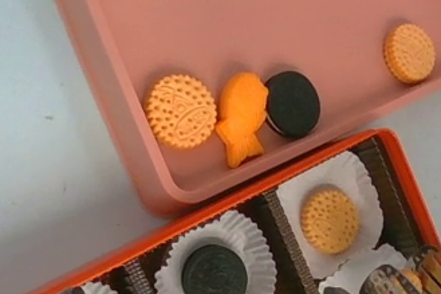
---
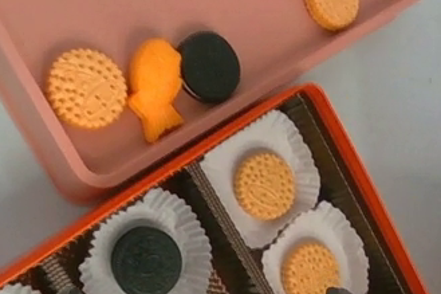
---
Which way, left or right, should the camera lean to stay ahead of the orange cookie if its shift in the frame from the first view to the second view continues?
left

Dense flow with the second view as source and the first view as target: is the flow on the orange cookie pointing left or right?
right

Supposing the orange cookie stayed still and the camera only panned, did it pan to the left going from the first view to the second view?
no

